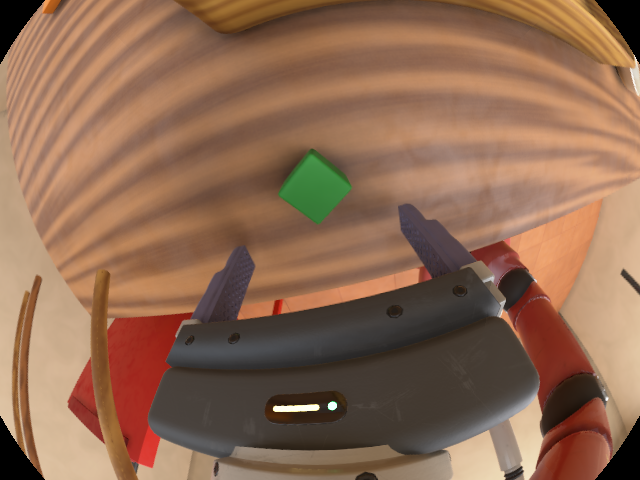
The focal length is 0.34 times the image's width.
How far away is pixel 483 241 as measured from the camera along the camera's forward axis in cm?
18.0

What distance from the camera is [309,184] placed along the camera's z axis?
12.2cm

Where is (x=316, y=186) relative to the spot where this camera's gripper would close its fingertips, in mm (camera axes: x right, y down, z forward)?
(-3, -29, -30)

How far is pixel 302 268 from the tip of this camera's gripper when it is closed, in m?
0.049

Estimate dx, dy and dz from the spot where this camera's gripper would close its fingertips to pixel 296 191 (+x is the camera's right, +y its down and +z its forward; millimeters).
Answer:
(-15, -26, -29)

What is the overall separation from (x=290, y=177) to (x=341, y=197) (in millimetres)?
32

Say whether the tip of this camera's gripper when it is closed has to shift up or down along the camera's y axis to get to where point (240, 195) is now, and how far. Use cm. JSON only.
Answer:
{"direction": "up", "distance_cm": 3.2}

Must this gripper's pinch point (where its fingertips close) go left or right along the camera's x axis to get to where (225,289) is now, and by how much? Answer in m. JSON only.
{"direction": "left", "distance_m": 0.055}

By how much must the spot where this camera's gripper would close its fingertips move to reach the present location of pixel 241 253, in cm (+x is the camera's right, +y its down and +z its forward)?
(-5.6, 1.1, -0.7)

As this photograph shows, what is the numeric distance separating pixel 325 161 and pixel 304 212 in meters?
0.033

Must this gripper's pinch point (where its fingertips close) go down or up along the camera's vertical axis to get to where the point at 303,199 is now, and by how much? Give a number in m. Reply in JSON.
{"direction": "up", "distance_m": 0.022}

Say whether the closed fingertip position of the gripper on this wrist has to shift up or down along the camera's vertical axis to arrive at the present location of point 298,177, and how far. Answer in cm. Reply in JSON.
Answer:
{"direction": "up", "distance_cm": 3.3}

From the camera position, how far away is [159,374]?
0.329 m

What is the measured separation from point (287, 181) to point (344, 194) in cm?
3.4

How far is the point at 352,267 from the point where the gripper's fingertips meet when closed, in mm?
53

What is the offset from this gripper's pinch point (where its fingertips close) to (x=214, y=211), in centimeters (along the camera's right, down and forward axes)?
(-8.7, -2.1, 1.0)

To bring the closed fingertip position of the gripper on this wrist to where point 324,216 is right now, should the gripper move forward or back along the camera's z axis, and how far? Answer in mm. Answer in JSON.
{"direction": "back", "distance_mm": 21}

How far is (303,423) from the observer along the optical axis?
3.5cm

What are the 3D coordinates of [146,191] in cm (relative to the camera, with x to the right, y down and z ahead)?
(-15.5, -4.3, 15.0)

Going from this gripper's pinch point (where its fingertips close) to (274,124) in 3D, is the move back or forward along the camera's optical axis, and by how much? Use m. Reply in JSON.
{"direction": "back", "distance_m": 0.021}
